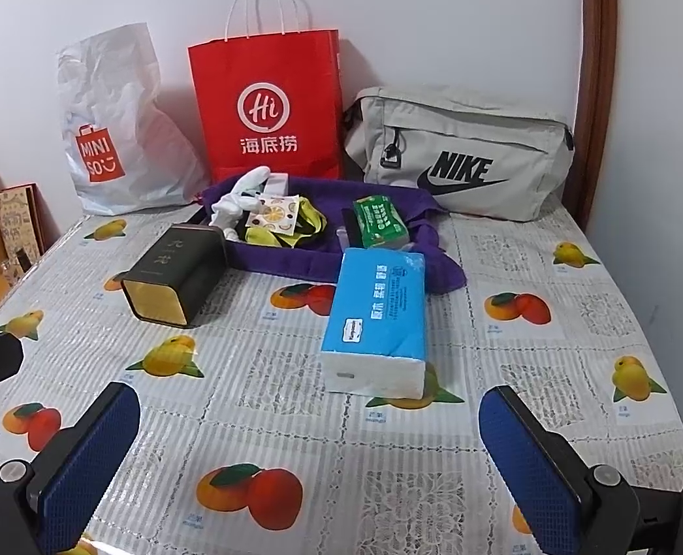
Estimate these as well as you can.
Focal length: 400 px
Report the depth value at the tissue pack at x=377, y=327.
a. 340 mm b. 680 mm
a
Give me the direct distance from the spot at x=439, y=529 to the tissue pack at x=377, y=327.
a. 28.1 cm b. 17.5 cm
b
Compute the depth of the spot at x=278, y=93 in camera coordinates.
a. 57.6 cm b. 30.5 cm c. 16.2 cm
a
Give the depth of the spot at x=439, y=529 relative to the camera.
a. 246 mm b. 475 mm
a
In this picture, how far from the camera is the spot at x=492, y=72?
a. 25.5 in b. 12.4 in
a
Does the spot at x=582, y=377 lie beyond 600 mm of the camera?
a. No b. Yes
a
